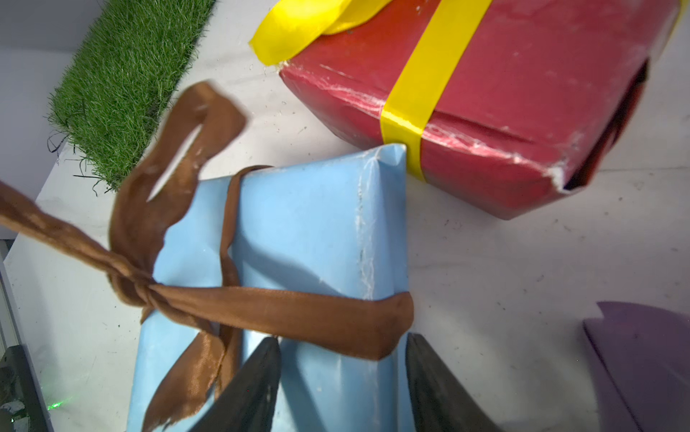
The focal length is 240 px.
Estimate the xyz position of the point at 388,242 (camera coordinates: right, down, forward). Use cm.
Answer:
(1.9, 1.2, 9.5)

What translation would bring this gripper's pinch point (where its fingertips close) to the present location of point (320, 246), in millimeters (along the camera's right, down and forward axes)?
(-9, -38, 1)

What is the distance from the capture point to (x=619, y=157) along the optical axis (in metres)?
0.129

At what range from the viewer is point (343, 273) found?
0.090 m

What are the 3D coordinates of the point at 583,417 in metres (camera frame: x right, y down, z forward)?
(0.118, 0.093, 0.117)

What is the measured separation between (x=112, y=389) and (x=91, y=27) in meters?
0.469

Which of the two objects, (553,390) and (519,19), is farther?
(553,390)

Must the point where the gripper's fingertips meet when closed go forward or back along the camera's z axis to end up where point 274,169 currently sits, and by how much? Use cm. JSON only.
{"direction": "forward", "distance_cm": 1.9}

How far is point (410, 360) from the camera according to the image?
0.089 meters

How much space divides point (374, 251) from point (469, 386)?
0.108m

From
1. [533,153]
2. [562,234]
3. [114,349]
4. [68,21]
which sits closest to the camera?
[533,153]

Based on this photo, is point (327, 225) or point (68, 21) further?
point (68, 21)

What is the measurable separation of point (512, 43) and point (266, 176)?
4.24 inches

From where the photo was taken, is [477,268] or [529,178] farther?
[477,268]

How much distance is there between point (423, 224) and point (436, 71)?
3.49 inches

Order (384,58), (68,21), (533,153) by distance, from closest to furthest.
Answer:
(533,153) < (384,58) < (68,21)

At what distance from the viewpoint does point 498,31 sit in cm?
8.9

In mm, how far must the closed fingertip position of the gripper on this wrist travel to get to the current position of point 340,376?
12

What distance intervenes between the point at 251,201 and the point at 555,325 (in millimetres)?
166

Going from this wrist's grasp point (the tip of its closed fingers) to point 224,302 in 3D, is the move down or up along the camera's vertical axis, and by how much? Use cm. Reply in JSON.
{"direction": "up", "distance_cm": 1.8}

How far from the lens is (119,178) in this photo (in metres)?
0.285

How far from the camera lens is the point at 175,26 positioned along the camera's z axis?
0.944 feet

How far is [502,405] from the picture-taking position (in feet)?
0.423

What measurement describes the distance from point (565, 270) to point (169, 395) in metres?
0.198

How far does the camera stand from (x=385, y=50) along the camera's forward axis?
106 mm

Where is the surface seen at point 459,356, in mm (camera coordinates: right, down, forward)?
(69, 78, 140)

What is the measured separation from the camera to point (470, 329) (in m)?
0.140
